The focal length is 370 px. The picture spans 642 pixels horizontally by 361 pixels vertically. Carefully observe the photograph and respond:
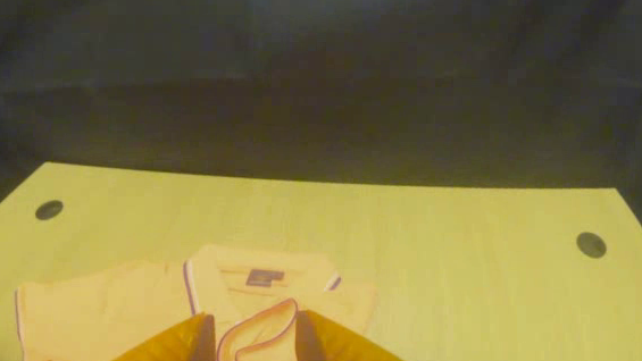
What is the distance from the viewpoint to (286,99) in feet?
1.659

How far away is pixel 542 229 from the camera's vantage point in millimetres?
463

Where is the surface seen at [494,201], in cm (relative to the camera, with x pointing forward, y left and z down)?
(53.0, -27.7, 4.0)

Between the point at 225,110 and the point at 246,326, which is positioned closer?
the point at 246,326

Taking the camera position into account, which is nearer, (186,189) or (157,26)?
(157,26)

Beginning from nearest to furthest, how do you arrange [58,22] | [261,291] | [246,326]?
[246,326] < [261,291] < [58,22]

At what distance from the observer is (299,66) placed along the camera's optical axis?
0.474 metres

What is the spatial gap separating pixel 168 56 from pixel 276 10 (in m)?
0.184

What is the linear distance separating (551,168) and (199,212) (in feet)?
1.876

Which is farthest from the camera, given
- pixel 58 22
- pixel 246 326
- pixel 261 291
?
pixel 58 22

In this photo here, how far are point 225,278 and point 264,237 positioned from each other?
0.093m

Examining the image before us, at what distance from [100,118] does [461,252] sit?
0.629 meters

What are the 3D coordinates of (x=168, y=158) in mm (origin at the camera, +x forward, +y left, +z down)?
(588, 261, -42)

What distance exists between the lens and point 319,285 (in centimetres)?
39.1

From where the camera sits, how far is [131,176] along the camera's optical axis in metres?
0.584

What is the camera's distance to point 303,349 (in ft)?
0.422

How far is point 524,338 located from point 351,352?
309 mm

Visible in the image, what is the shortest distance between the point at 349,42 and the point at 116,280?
1.485ft

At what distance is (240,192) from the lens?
0.555m

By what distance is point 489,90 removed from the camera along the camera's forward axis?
18.33 inches

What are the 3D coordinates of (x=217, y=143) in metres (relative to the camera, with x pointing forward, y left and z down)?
(0.560, 0.164, -0.066)

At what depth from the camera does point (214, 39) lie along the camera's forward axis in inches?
18.13

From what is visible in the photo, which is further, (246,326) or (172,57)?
(172,57)
